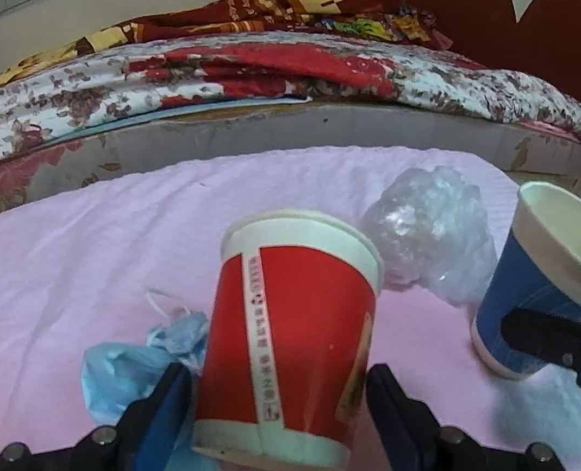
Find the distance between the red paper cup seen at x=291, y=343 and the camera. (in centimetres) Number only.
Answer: 8.9
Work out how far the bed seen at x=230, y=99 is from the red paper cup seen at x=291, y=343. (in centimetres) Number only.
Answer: 32.5
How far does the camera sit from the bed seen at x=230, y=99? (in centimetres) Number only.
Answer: 34.8
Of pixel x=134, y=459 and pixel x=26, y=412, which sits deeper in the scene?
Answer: pixel x=26, y=412
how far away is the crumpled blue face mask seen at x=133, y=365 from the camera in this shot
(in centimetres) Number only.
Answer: 9.5
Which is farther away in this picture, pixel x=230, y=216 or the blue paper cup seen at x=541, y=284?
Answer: pixel x=230, y=216
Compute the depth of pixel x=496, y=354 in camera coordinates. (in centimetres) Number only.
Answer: 13.4
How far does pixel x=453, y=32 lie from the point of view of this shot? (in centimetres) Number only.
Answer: 104.4
